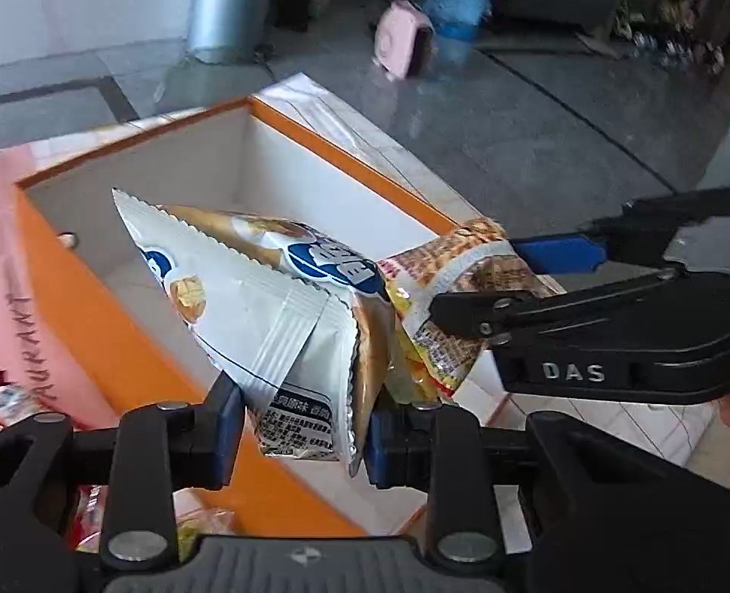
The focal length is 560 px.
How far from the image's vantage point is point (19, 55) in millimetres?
1304

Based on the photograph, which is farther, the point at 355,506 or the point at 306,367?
the point at 355,506

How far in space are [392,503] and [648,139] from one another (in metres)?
2.264

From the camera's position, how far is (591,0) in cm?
277.5

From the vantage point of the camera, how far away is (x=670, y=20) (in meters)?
3.845

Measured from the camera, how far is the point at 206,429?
0.103m

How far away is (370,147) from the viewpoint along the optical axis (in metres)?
0.604

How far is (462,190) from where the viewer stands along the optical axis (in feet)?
4.573

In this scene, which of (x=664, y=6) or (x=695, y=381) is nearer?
(x=695, y=381)

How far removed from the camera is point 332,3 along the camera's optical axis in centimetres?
216.8

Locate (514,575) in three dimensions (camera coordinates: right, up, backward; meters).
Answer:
(0.019, -0.034, -0.060)

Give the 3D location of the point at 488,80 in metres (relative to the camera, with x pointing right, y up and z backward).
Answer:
(0.489, 0.812, -2.002)

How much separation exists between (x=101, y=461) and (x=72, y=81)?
61.46 inches

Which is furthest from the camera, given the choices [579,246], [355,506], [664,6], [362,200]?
[664,6]

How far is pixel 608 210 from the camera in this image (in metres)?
1.546

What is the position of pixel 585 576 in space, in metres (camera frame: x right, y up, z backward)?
(0.026, -0.032, -0.055)

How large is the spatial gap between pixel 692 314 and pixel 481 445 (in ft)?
0.265

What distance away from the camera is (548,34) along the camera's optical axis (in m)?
2.844

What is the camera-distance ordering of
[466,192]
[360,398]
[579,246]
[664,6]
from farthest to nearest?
1. [664,6]
2. [466,192]
3. [579,246]
4. [360,398]

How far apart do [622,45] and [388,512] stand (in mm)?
3935

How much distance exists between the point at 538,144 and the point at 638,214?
160.9 centimetres

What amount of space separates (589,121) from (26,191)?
2155mm

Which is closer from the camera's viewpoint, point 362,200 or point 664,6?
point 362,200
